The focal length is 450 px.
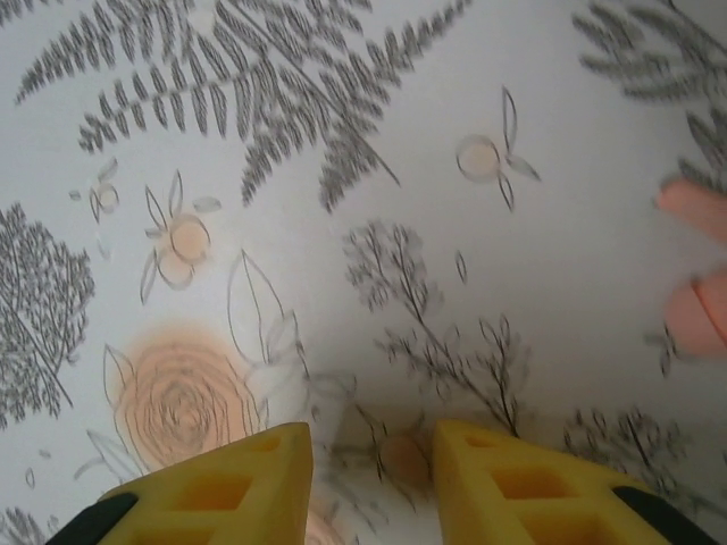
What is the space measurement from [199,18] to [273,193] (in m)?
0.042

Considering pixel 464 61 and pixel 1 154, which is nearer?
pixel 464 61

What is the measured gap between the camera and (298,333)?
99 mm

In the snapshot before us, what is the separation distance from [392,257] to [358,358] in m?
0.023

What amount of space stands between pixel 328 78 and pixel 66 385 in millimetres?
103

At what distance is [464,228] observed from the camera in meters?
0.089

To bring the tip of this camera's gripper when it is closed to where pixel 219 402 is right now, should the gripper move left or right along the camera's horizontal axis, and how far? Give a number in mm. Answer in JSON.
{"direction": "left", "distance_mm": 36}

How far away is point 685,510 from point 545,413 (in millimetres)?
31

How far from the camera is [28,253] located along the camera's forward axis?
4.52 inches

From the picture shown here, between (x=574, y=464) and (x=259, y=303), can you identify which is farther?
(x=259, y=303)

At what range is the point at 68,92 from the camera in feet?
0.350

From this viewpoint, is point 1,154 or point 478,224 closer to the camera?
point 478,224

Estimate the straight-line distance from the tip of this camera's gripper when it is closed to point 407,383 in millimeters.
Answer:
14

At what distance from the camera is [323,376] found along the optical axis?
0.099 metres

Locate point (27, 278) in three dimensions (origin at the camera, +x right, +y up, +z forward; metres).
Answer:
(-0.089, -0.002, 0.116)

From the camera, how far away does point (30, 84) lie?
109 mm

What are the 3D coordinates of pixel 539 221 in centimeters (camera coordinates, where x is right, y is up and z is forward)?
(3.3, 1.0, 8.5)

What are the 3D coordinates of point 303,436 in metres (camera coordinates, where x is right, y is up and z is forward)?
(-0.012, -0.032, 0.086)

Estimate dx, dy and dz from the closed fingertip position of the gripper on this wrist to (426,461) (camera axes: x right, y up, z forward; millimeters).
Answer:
(12, -5, 2)

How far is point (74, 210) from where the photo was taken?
11.0 centimetres

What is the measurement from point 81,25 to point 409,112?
8.2 centimetres

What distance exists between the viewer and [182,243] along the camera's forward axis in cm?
10.4

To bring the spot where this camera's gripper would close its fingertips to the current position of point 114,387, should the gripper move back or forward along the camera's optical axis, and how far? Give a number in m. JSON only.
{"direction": "forward", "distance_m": 0.019}

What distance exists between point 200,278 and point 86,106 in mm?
51

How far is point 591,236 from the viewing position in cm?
8.3
